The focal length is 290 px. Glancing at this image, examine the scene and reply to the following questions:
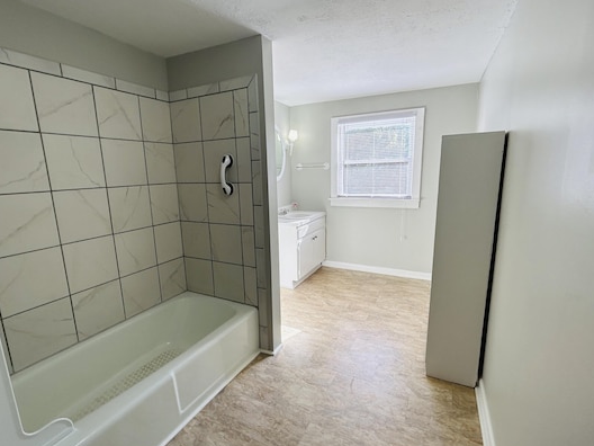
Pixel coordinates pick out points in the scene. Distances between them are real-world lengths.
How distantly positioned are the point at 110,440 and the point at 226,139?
174 centimetres

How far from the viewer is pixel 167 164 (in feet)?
7.17

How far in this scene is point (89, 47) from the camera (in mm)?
1663

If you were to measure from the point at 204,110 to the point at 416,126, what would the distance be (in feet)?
7.88

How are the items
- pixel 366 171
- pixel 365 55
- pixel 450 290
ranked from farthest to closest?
pixel 366 171 > pixel 365 55 > pixel 450 290

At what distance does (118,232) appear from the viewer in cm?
189

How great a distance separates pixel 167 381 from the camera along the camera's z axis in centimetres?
146

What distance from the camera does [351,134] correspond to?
3683 mm

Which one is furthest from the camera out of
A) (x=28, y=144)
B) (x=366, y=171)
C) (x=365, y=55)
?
(x=366, y=171)

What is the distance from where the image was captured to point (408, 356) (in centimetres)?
215

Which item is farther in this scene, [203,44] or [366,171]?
[366,171]

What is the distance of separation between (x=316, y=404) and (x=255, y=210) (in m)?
1.26

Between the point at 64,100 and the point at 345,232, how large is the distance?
3.15 m

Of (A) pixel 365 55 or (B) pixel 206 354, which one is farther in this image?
(A) pixel 365 55

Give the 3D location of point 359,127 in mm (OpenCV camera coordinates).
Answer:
(756, -1167, 3631)

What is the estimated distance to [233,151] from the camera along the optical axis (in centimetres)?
201

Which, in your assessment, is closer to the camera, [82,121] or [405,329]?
[82,121]

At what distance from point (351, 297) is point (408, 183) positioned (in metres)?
1.51

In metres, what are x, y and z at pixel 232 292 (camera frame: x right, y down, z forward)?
(-0.50, 0.53, 2.22)

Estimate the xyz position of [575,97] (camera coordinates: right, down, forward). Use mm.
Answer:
(726, -328, 796)

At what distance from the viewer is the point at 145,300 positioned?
2.09 m

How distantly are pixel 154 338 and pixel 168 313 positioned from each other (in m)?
0.19

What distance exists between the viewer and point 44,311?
152 cm
